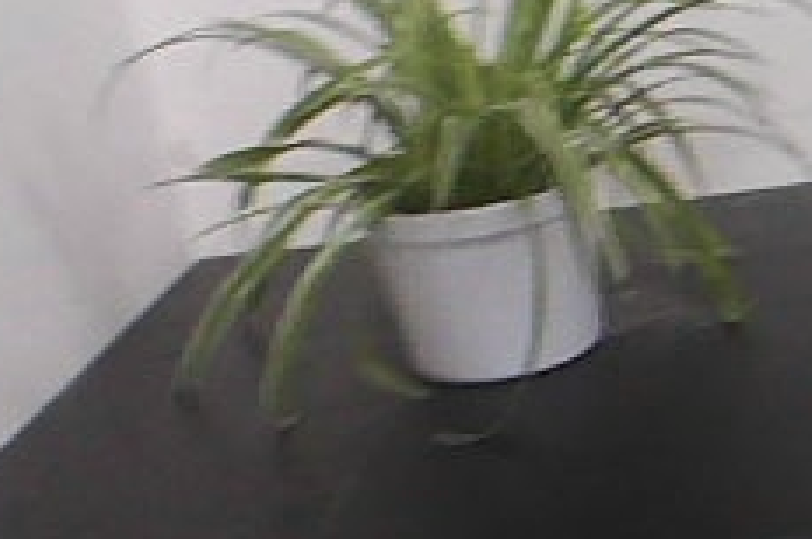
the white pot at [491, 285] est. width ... 140 mm
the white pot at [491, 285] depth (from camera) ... 1159 mm
